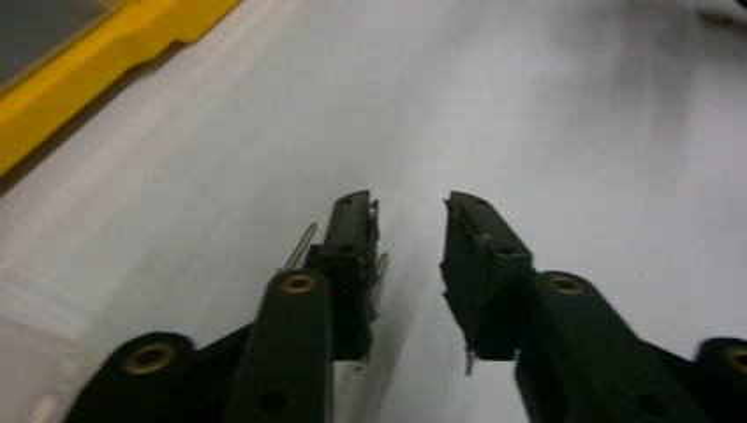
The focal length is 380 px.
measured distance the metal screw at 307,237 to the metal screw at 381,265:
2.9 cm
